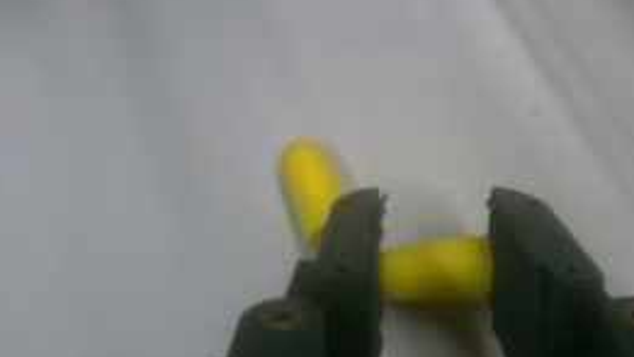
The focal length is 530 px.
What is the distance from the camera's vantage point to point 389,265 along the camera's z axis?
90mm

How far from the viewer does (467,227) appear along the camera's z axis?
118 millimetres

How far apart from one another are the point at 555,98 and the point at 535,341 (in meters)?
0.079

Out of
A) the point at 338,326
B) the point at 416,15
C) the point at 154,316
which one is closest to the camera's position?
the point at 338,326

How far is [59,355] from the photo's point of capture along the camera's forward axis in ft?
0.391

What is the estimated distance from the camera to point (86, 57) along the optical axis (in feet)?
0.498

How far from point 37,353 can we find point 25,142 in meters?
0.054

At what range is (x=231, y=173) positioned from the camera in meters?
0.131

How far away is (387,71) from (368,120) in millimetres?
15

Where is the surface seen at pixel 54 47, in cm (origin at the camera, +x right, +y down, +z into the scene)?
(-7.0, -3.5, 15.4)

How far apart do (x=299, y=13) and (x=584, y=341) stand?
0.374ft

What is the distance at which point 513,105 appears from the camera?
12.8cm

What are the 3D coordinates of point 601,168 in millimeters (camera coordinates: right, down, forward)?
(68, -2, 119)

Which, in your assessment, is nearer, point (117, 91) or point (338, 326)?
point (338, 326)

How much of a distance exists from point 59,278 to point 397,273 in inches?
3.13

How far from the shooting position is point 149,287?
0.401 ft

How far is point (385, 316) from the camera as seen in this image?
11.2cm

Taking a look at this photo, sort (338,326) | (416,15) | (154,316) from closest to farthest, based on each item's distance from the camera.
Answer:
(338,326)
(154,316)
(416,15)

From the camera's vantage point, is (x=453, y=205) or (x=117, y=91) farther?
(x=117, y=91)

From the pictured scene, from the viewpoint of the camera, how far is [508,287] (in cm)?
7.9

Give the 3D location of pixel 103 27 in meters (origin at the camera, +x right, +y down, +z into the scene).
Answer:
(-0.058, -0.041, 0.155)

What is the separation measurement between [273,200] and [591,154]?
0.254 feet
